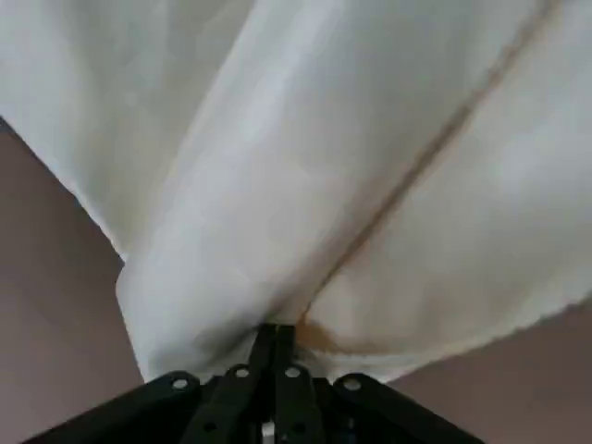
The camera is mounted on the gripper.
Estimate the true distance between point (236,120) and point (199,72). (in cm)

About 4.0 centimeters apart.

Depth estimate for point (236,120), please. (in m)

The depth is 0.136 meters.

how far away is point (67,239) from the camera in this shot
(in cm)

Around 21.9 centimeters.

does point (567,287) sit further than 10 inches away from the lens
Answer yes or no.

no

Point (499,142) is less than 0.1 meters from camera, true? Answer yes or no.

no

